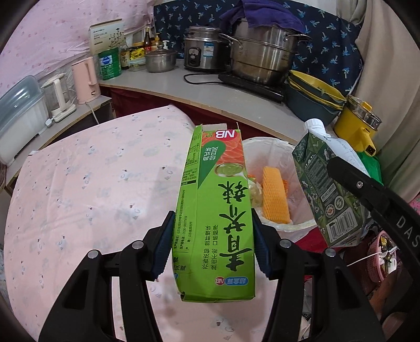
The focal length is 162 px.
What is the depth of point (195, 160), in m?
0.140
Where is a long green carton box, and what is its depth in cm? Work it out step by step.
Location: (215, 210)
Endpoints: (175, 215), (251, 212)
Size in the image = √((251 − 175)² + (215 − 212)²) = 76 px
Actual size ≈ 5.2 cm
Depth = focal length × actual size ÷ size in the image = 162 × 5.2 ÷ 76 = 11.1 cm
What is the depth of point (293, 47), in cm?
41.9
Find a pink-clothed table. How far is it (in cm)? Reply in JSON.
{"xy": [92, 184], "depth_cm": 27.8}
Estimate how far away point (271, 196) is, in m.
0.313
